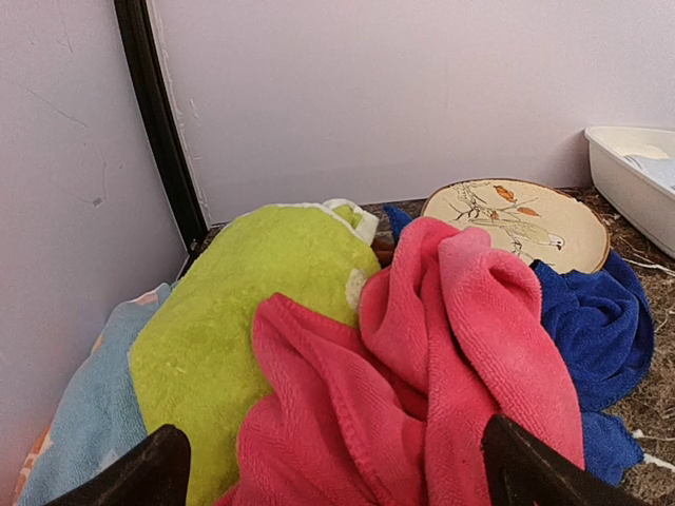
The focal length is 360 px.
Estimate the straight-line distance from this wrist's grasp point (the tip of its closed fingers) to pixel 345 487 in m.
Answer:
0.028

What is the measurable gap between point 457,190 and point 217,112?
1.016 feet

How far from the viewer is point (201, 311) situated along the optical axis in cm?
18.6

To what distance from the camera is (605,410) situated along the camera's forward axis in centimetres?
17.1

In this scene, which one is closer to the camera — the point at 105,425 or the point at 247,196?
the point at 105,425

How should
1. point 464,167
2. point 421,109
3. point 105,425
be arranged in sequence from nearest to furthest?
point 105,425
point 421,109
point 464,167

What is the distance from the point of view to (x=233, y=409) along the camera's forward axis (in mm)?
156

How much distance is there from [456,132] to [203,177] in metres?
0.343

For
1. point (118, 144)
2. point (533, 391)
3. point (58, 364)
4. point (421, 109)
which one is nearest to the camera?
point (533, 391)

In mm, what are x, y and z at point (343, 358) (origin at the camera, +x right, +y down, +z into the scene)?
(6, 43, 143)

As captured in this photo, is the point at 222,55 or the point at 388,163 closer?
the point at 222,55

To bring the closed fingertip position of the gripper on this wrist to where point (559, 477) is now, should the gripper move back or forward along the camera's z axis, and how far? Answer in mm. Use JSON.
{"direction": "back", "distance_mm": 37}

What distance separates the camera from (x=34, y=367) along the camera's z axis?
200 mm

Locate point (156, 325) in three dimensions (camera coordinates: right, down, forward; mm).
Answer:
(-96, 40, 185)

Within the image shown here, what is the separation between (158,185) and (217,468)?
38.9cm

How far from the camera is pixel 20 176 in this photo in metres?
0.205

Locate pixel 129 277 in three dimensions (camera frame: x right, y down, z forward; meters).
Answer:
(-0.215, 0.025, 0.350)

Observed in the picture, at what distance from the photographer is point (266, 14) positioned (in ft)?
1.163

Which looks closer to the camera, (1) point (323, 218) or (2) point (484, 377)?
(2) point (484, 377)

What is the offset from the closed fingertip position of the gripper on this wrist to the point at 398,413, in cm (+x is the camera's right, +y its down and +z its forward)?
(2.2, 0.3, 2.7)

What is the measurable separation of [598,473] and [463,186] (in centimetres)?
34.6

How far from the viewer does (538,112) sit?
1.339ft

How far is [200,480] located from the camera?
0.441ft

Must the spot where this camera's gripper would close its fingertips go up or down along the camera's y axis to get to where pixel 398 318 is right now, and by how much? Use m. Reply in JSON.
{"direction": "up", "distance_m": 0.026}

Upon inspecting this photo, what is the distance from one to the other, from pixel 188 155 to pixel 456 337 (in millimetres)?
429

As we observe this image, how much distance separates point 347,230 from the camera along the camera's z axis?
0.751 feet

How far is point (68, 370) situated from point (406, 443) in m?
0.275
